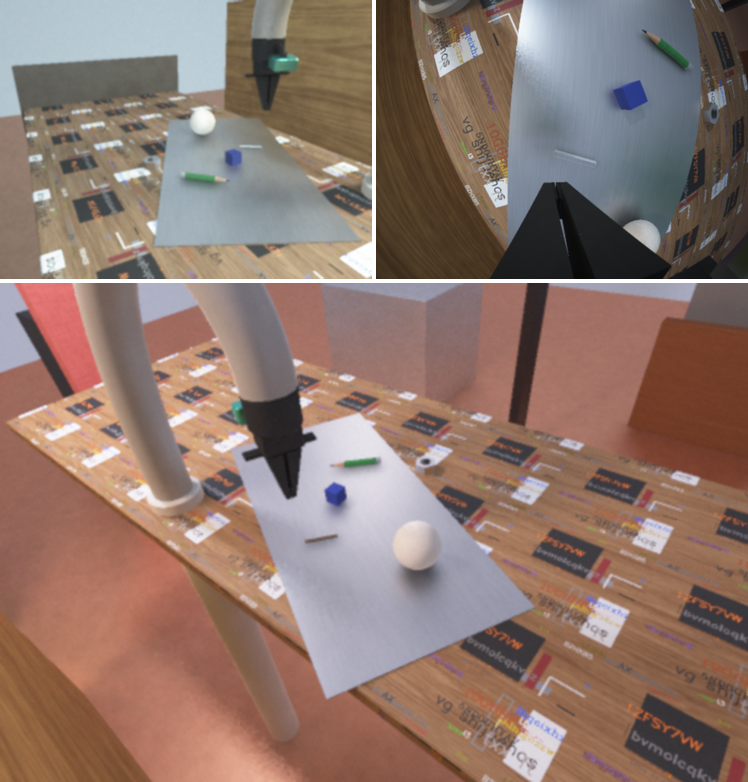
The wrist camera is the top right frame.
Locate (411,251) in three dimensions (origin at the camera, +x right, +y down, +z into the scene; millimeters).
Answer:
(-346, 271, 221)

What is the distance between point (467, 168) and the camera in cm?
19.0

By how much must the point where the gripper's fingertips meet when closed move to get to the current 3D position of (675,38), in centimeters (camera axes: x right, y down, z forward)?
(17.9, -18.1, 8.2)

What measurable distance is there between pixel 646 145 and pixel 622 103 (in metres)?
0.07

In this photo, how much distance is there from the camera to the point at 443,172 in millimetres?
490

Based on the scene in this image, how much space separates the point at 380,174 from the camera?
223mm

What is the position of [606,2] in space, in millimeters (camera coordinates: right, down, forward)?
(63, -178, 168)

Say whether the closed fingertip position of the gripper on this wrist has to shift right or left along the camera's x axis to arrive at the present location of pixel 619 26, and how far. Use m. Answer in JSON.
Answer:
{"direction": "right", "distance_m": 0.082}

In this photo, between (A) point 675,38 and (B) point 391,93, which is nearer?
(A) point 675,38

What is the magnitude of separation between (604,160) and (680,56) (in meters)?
0.18

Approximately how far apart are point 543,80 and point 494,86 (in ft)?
0.19

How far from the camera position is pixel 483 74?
0.17 meters

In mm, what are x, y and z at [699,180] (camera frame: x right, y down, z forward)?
(256, 73, 237)

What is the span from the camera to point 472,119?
0.593ft

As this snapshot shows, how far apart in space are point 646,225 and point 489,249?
639 millimetres

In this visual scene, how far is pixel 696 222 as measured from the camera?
0.856ft

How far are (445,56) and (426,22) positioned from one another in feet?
0.26

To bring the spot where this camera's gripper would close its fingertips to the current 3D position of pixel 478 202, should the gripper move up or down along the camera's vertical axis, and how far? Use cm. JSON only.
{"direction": "down", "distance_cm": 5.4}

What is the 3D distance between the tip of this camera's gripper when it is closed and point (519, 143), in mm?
100

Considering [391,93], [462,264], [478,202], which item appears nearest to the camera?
[478,202]

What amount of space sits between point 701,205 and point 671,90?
0.25 m

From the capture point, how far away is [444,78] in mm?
166

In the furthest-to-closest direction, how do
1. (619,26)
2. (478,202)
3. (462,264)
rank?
1. (462,264)
2. (478,202)
3. (619,26)

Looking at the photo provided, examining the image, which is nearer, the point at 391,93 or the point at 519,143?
the point at 519,143

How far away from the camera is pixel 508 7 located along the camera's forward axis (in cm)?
15.9

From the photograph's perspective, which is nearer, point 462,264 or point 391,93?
point 391,93

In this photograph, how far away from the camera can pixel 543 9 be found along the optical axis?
0.16 metres
